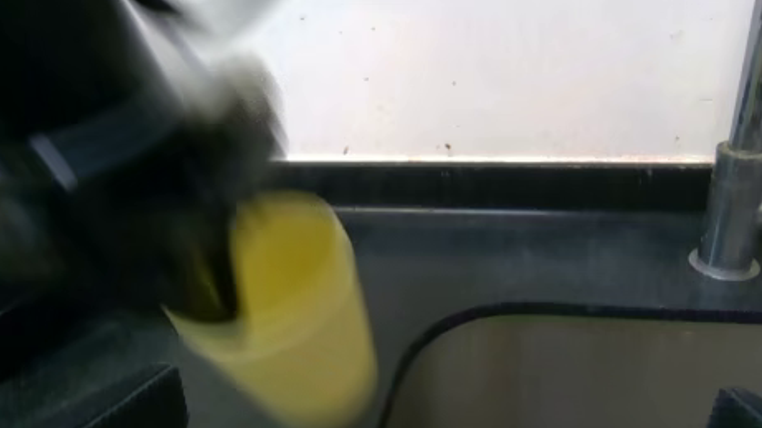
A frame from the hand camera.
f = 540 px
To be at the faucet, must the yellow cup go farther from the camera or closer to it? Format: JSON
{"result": "farther"}
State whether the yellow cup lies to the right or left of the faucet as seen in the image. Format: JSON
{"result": "left"}
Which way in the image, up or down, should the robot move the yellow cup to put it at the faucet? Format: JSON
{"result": "up"}
